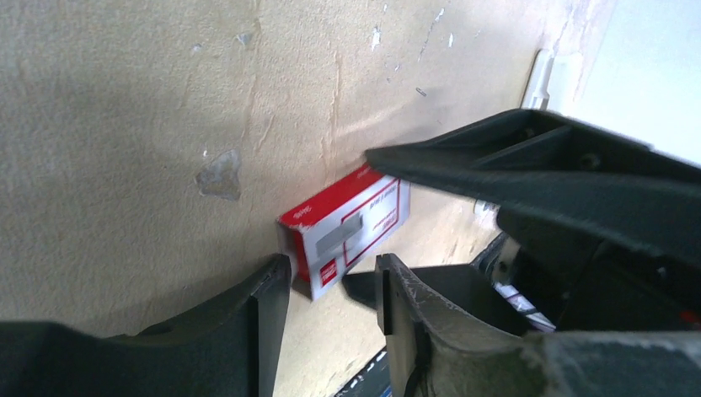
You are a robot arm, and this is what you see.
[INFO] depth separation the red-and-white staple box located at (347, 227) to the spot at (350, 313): 6.8 cm
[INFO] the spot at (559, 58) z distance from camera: 33.1 cm
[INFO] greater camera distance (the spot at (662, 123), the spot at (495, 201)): the spot at (662, 123)
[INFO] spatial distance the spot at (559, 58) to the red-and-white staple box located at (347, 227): 29.9 cm
